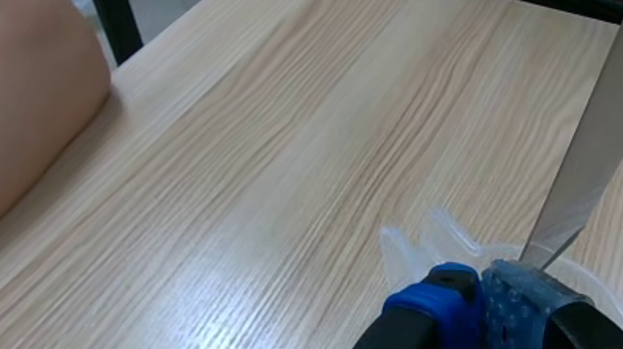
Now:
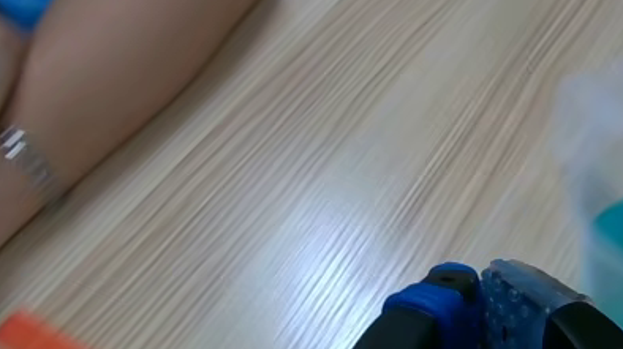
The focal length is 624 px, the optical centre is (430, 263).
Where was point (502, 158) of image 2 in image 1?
[342, 286]
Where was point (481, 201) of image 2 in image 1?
[319, 334]
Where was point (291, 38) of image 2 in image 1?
[128, 158]
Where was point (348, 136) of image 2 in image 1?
[183, 266]
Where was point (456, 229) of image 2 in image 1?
out of view
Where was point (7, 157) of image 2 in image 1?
out of view
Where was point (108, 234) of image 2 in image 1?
out of view
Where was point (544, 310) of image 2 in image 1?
on the gripper
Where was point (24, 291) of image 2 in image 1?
out of view
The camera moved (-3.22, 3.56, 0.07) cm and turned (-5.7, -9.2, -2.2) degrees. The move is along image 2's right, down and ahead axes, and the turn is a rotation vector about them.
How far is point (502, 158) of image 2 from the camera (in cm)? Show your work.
Match in image 1: (342, 286)
Lens distortion: small
Without the rotation = (342, 286) rotated by (5.7, 9.2, 2.2) degrees = (443, 222)
Parallax in y = 222 - 158 = 64 px
Pixels from centre = 222 - 263 = -41 px
Depth = (focal length · move down - pixels from centre · move ahead) / parallax = (624 · 3.56 - (-41) · 0.07) / 64 = (2221.44 - (-2.87)) / 64 = 2224.31 / 64 = 34.8 cm
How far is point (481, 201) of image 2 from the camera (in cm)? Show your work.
Match in image 1: (319, 334)
Lens distortion: small
Without the rotation = (319, 334) rotated by (5.7, 9.2, 2.2) degrees = (419, 269)
Parallax in y = 269 - 201 = 68 px
Pixels from centre = 269 - 263 = 6 px
Depth = (focal length · move down - pixels from centre · move ahead) / parallax = (624 · 3.56 - 6 · 0.07) / 68 = (2221.44 - 0.42) / 68 = 2221.02 / 68 = 32.7 cm
